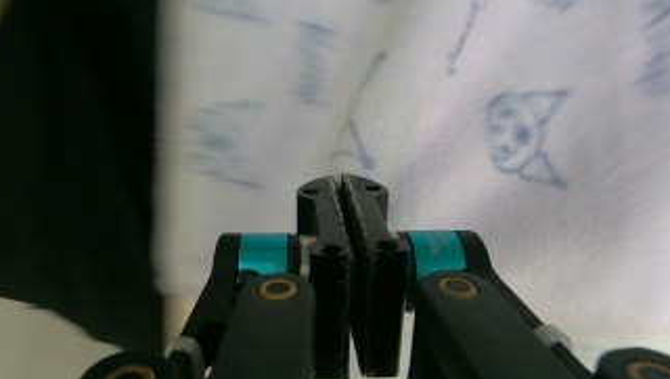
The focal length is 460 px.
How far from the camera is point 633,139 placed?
138 millimetres

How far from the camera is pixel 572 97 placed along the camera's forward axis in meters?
0.139

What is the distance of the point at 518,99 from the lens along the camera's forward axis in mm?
140

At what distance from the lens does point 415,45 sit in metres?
0.141

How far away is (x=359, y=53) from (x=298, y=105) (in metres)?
0.024

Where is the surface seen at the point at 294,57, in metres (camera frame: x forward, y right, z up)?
(0.143, -0.013, 0.041)

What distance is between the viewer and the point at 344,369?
84mm

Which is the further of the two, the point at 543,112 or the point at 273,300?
the point at 543,112

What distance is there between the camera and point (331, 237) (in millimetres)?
85

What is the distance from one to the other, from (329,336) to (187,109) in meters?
0.097

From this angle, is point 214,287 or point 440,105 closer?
point 214,287

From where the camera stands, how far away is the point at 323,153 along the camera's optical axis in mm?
144

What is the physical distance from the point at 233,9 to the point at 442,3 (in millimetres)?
64

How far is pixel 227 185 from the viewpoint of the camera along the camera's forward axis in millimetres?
147

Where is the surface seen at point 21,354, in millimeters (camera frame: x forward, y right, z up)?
(801, -595, -315)

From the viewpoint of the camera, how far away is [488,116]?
0.141m

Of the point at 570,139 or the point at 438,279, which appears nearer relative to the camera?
the point at 438,279

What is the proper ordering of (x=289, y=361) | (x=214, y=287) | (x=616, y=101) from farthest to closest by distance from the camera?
(x=616, y=101) → (x=214, y=287) → (x=289, y=361)

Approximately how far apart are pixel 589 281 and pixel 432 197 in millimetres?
52

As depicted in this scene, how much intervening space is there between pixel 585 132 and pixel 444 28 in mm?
51

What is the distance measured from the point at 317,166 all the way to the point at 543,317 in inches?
3.22

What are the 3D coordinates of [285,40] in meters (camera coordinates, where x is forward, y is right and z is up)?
(0.143, -0.016, 0.047)

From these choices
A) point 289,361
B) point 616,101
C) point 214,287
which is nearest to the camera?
point 289,361
